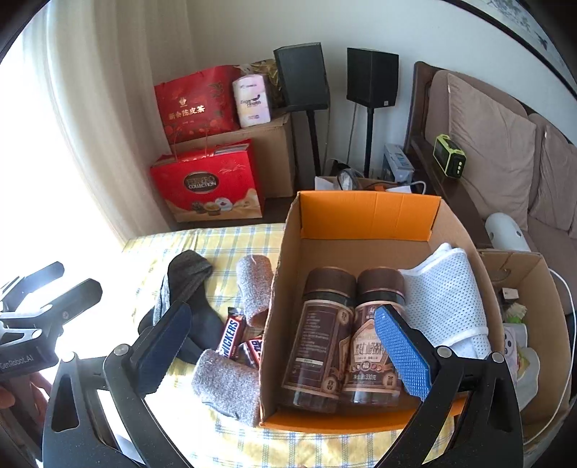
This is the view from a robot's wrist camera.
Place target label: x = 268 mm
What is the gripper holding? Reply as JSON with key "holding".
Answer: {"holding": null}
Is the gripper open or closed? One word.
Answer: Open
For my depth test, please say which of point <208, 410> and point <286, 126> is the farther object.
Answer: Point <286, 126> lies farther out.
Find the distance between the cardboard box at <364, 216> and the camera. Measure in cm. Roughly is fine.
Answer: That's 33 centimeters.
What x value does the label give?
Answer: The label gives an x value of 268 mm.
The cardboard box at <364, 216> and point <208, 410>: distance? Measure in cm. Roughly is fine.
Answer: That's roughly 35 centimeters.
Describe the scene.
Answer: An open cardboard box holding two brown bottles and a light cloth sits on a plaid-covered surface, with grey cloths, a dark fabric item and wrapped snacks beside it. Behind it are red packages, two black speakers on stands and a sofa with cushions. Black gripper jaws reach in from the bottom and left edges.
